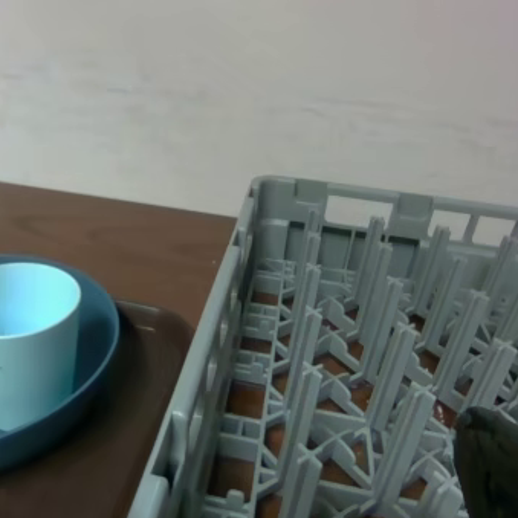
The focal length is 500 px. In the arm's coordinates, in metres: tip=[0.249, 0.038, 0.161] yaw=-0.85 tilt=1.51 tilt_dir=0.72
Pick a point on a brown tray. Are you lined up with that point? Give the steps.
Brown tray: pixel (57, 501)
Going straight down, the gripper lands: below the picture
Gap right in the picture ≈ -0.072 m
Gap up in the picture ≈ 0.111 m
Picture right, in the arm's axes = (cos(yaw), sin(yaw)) = (cos(-0.85), sin(-0.85)) = (0.660, -0.751)
Picture up, in the arm's axes = (-sin(yaw), cos(yaw)) = (0.751, 0.660)
Move = gap right · picture right + gap up · picture up = -0.072 · (0.660, -0.751) + 0.111 · (0.751, 0.660) = (0.036, 0.127) m
Goal = tip + move = (0.249, 0.038) + (0.036, 0.127) = (0.285, 0.165) m
Distance to move = √(0.036² + 0.127²) = 0.132 m
Lined up (within 0.02 m)? 0.132 ≥ 0.02, so no
